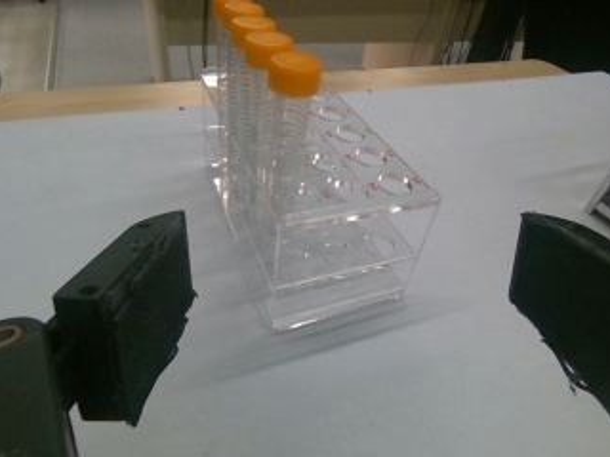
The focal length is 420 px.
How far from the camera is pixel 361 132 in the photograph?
0.233 metres

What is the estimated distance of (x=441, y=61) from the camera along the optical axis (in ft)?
5.938

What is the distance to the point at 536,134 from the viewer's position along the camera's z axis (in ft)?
1.364

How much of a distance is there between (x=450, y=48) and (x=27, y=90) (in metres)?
1.847

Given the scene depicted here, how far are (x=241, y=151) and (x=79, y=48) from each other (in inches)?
98.00

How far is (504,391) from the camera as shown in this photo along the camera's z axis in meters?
0.198

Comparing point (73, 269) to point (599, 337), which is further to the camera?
point (73, 269)

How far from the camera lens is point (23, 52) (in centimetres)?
208.4

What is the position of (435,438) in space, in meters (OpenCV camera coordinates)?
(0.057, 0.091, 0.178)

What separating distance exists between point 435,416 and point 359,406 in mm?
35

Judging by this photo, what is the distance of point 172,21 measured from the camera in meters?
1.383

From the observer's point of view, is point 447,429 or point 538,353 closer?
point 447,429

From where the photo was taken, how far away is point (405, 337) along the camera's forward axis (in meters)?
0.216

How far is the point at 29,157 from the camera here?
0.297m

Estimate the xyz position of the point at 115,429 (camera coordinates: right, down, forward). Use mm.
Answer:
(-77, 81, 167)

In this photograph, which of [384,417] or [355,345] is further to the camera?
[355,345]

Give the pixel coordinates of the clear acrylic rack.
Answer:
[325, 219]

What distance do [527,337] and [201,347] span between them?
6.80 inches
